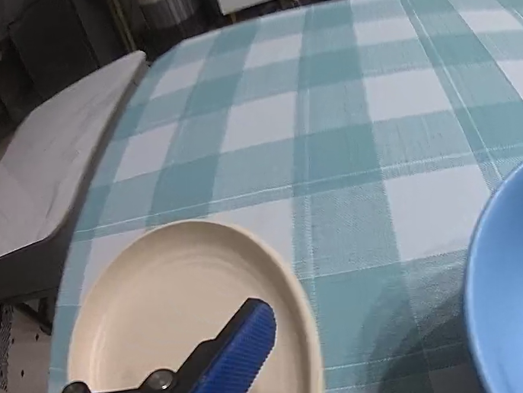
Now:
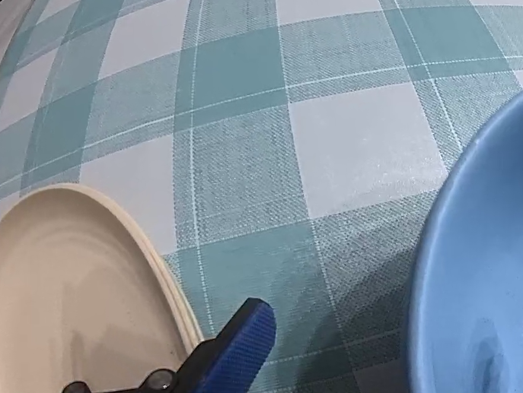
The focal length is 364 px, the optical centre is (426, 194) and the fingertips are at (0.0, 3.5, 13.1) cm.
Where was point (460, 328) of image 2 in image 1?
[509, 334]
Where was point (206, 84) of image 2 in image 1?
[317, 163]
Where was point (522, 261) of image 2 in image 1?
out of view
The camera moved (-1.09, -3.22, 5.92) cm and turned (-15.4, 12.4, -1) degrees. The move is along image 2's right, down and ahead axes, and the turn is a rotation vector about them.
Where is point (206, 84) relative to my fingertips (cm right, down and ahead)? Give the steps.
Match in image 1: (317, 163)
Lens distortion: too large to triangulate
Depth ≈ 18.9 cm
Right of the camera ≈ -13.7 cm
Down from the camera ≈ -6.8 cm
Offset = (right, down, depth) - fingertips = (-13.7, -6.8, 18.9) - (0.0, 3.5, 13.1) = (-13.7, -10.3, 5.8) cm
Would the fingertips close on that exact spot? no
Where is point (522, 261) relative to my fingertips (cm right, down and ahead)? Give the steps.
Match in image 1: out of view, so can't triangulate
Depth ≈ 13.8 cm
Right of the camera ≈ 3.8 cm
Down from the camera ≈ 2.6 cm
Offset = (right, down, depth) - fingertips = (3.8, 2.6, 13.8) - (0.0, 3.5, 13.1) = (3.8, -0.9, 0.7) cm
Would the fingertips close on that exact spot? maybe
